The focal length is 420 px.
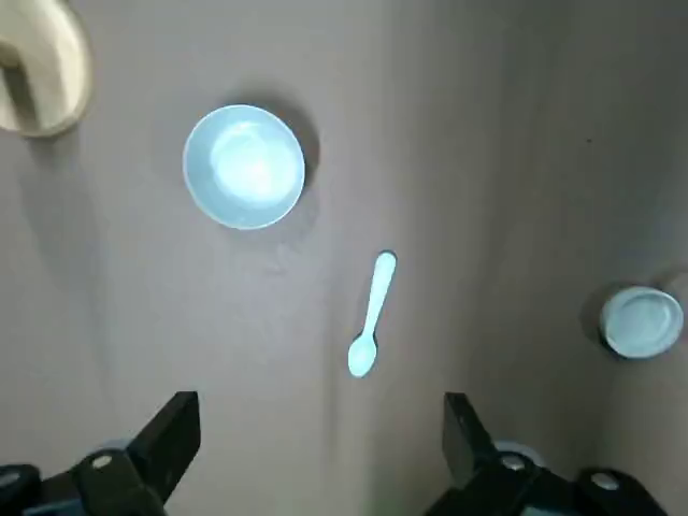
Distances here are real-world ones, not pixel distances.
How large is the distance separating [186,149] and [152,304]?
0.204m

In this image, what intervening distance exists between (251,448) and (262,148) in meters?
0.400

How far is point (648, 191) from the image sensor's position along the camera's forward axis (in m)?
0.448

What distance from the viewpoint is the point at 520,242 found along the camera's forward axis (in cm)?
47.0

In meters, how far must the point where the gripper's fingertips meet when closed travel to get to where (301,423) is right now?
0.433

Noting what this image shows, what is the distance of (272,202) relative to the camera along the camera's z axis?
45.5cm

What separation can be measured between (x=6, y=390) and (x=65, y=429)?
90 millimetres

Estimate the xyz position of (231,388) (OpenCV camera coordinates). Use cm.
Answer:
(-14.9, 16.2, 54.2)

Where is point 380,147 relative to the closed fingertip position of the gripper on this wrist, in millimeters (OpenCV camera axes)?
(45, -174, 288)

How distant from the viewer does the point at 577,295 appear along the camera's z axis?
48.7cm

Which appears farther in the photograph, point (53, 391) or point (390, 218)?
point (53, 391)

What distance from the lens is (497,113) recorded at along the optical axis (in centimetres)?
43.0

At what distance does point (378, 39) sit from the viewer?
1.354 ft

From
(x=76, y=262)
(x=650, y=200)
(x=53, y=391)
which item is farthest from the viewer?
(x=53, y=391)

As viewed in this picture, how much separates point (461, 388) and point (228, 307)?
0.310 m

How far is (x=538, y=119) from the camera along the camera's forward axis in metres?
0.430

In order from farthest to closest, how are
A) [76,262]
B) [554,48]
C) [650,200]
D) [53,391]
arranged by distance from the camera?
[53,391]
[76,262]
[650,200]
[554,48]

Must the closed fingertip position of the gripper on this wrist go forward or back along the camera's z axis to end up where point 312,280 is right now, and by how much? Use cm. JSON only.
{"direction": "forward", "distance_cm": 33.7}

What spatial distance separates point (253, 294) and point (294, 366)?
0.107 meters

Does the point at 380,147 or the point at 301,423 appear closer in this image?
the point at 380,147

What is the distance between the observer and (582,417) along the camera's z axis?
0.538 metres

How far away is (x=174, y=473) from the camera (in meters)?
0.121

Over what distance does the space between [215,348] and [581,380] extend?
0.462 m

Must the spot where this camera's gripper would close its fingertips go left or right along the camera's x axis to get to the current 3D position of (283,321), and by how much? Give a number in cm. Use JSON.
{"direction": "left", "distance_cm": 6.8}

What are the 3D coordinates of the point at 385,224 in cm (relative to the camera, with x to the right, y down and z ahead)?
(4.4, -4.5, 47.0)

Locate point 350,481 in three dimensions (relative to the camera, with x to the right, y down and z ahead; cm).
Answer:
(0.7, 30.4, 58.1)

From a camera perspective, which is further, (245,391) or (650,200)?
(245,391)
